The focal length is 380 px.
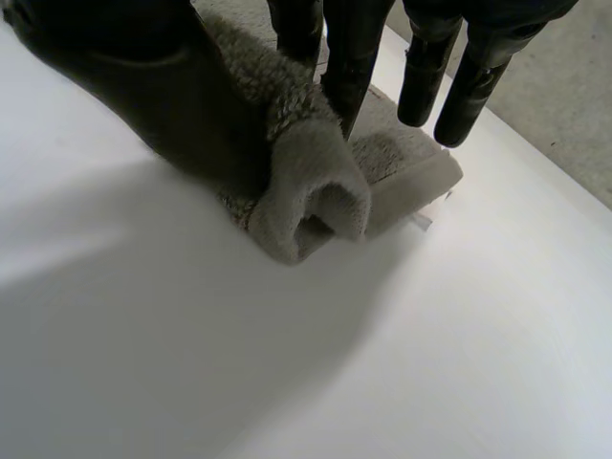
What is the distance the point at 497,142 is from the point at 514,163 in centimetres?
3.7

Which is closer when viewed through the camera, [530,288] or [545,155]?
[530,288]

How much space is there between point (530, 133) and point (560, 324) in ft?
1.040

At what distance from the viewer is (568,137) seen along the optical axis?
518 millimetres

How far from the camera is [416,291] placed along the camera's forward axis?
0.298m

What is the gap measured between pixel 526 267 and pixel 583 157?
0.857 ft

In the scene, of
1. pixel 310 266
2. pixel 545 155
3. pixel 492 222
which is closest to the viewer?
pixel 310 266

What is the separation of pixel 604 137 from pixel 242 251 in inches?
20.43

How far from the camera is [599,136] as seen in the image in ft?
1.636

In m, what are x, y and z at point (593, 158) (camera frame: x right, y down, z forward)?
(0.396, -0.093, 0.509)

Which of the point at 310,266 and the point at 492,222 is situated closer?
the point at 310,266

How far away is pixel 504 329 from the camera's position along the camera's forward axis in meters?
0.312

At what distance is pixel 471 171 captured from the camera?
1.378ft

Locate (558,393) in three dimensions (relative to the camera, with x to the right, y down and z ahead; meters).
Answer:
(0.203, 0.132, 0.295)

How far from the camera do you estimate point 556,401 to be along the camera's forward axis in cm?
29.0

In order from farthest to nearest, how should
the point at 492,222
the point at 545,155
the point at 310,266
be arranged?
the point at 545,155, the point at 492,222, the point at 310,266

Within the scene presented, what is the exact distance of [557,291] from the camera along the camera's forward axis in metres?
0.365

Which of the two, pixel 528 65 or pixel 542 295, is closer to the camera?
pixel 542 295

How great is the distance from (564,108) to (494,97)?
9.1 centimetres

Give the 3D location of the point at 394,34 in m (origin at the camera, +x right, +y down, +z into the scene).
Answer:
(0.144, -0.301, 0.589)

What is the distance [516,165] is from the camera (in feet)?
1.561

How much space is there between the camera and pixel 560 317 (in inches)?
13.56

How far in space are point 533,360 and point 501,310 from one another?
0.147 ft
